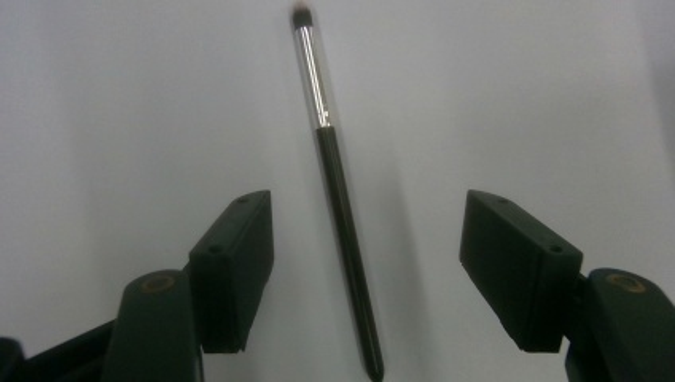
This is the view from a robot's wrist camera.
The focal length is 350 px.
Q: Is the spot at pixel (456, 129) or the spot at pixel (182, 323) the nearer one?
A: The spot at pixel (182, 323), it seems.
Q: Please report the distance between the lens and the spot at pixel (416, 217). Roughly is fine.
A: I'd estimate 6 inches.
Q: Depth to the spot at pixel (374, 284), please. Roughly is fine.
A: It's roughly 6 inches from the lens.
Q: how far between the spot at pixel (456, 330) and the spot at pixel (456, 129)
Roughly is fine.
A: Looks like 3 inches.
